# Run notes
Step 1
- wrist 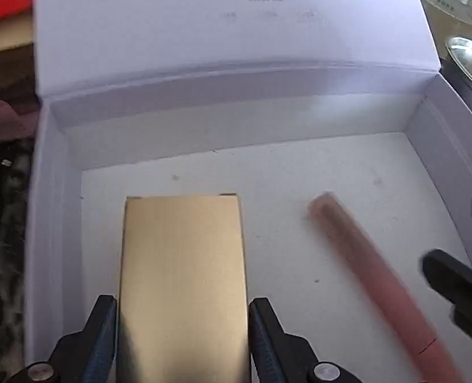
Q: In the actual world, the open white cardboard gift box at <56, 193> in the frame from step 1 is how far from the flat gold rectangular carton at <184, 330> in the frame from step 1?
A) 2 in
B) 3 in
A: B
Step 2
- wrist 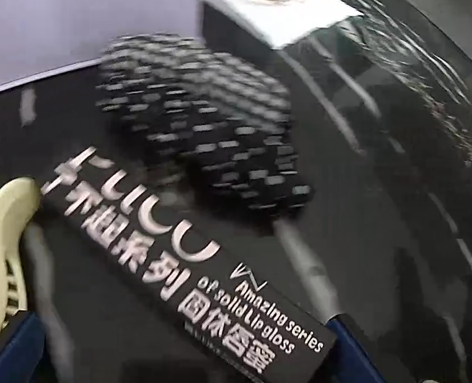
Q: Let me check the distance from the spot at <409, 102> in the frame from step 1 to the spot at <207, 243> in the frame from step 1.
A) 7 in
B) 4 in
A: A
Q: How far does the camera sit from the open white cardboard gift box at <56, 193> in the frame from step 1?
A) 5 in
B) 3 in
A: A
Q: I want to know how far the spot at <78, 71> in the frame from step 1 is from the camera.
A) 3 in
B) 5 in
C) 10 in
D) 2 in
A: B
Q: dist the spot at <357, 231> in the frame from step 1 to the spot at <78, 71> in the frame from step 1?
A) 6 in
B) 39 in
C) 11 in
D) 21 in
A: A
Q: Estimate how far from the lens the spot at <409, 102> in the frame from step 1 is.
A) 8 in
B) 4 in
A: A
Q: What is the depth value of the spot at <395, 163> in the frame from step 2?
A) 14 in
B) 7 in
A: B
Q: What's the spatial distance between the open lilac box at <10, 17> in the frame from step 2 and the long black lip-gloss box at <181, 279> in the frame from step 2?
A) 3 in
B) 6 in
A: B
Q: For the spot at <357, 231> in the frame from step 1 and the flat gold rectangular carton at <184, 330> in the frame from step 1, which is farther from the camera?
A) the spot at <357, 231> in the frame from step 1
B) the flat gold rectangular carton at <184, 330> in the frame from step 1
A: A
